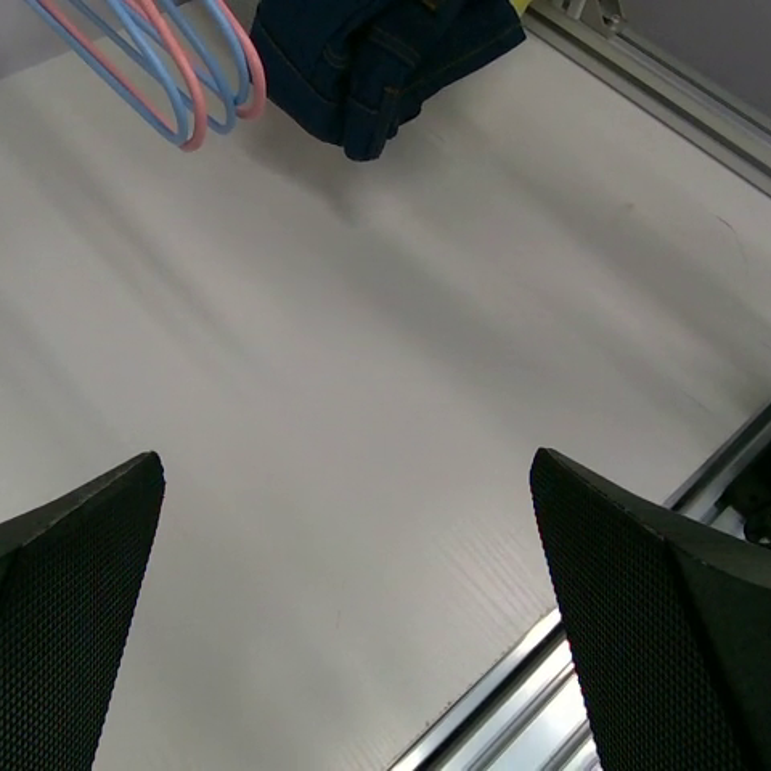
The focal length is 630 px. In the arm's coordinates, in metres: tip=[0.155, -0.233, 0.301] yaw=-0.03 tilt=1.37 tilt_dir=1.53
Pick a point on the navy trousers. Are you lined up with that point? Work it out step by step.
Navy trousers: at (387, 65)
Spot straight below the gripper: (329, 628)
Gap right in the picture ≈ 0.035 m
Gap up in the picture ≈ 0.355 m
Picture right, in the arm's axes = (cos(yaw), sin(yaw)) = (cos(-0.03), sin(-0.03)) = (1.000, -0.030)
Picture up, in the arm's axes = (-sin(yaw), cos(yaw)) = (0.030, 1.000)
Move = gap right × picture right + gap up × picture up = 0.035 × (1.000, -0.030) + 0.355 × (0.030, 1.000) = (0.046, 0.354) m
New position = tip + move = (0.155, -0.233) + (0.046, 0.354) = (0.201, 0.121) m
Distance to move = √(0.046² + 0.354²) = 0.357 m
Lined up (within 0.02 m)? 0.357 ≥ 0.02, so no
